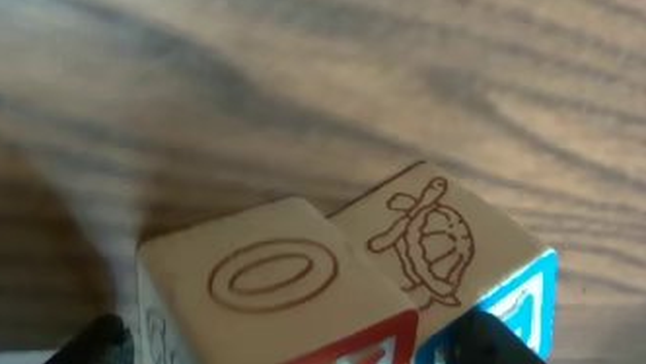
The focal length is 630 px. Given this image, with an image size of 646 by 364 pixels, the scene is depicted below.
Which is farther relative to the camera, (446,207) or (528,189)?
(528,189)

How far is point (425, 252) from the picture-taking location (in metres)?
0.11

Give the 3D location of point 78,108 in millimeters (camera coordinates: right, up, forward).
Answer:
(-32, 10, 79)

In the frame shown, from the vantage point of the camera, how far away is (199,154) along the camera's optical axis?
9.3cm

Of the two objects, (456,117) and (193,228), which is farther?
(456,117)

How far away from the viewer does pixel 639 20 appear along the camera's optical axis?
14.1cm

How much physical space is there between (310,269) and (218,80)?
0.098 ft

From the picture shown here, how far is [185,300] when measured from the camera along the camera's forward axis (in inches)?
3.33

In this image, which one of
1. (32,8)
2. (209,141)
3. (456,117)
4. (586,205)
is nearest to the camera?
(32,8)

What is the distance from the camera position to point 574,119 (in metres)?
0.15

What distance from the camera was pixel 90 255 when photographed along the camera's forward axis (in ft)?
0.30

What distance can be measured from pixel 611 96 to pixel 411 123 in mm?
62

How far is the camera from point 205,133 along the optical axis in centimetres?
9.2

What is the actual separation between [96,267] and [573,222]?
124 millimetres

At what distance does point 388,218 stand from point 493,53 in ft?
0.12

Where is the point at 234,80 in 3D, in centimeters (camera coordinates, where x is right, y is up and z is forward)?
(-1.3, 1.5, 9.0)

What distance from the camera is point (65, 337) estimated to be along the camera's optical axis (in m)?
0.10

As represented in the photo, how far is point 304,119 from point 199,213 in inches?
0.88

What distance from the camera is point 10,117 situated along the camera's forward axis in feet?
0.24

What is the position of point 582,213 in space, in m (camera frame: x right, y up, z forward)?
(0.067, -0.008, 0.170)

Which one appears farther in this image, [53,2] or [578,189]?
[578,189]

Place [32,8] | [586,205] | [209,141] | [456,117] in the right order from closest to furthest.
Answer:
[32,8] → [209,141] → [456,117] → [586,205]

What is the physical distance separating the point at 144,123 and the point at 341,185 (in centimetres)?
4.1
